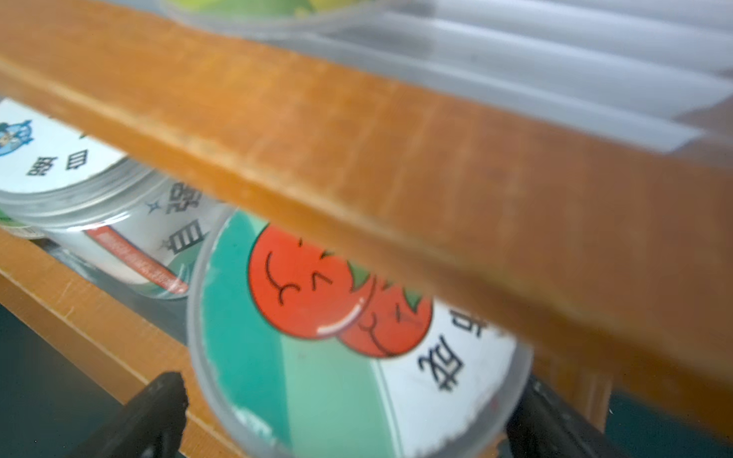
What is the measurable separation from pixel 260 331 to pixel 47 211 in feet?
0.296

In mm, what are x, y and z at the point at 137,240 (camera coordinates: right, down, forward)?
(-90, 4, 125)

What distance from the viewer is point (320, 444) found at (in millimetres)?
63

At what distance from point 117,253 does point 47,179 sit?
0.036 metres

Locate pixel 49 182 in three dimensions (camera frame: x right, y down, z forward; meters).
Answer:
(-0.102, -0.014, 0.098)

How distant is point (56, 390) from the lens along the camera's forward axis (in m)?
0.292

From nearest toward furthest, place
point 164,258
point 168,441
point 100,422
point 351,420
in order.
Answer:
point 351,420
point 168,441
point 164,258
point 100,422

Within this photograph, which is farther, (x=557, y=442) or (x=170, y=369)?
(x=170, y=369)

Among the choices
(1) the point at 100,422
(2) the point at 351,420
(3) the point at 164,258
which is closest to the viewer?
(2) the point at 351,420

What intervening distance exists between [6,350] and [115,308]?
27.9 centimetres

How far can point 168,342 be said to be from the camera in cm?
15.4

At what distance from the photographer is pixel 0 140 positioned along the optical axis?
0.344 ft

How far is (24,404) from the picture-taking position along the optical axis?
0.286 m

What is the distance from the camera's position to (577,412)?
0.277 ft

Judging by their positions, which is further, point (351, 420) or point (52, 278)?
point (52, 278)

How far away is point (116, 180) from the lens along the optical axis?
0.347 ft

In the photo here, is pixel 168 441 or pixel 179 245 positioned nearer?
pixel 168 441

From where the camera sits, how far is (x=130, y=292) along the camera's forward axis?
0.543 feet

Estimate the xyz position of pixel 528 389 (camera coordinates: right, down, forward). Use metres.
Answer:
(0.041, 0.038, 0.093)

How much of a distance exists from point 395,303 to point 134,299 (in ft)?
0.503

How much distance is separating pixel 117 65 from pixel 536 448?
0.114 meters

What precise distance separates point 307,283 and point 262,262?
0.013m

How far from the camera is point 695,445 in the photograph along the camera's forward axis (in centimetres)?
28.9
